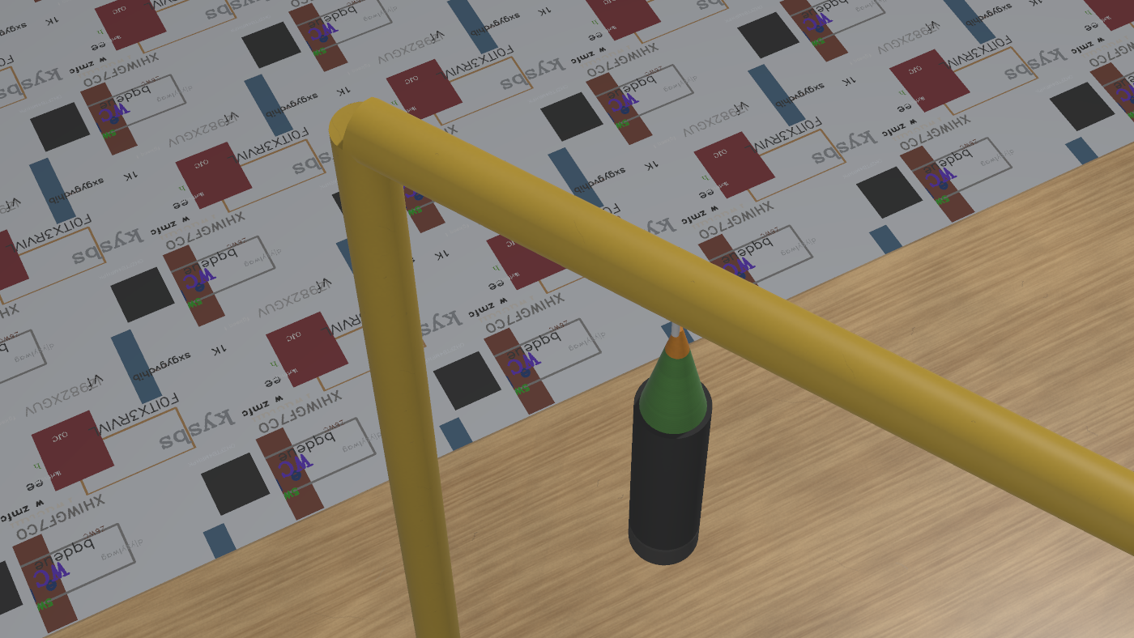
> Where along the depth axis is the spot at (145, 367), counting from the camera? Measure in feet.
6.1ft.
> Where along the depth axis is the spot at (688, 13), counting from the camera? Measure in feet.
6.9ft.
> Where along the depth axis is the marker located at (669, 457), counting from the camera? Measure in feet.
1.3ft.
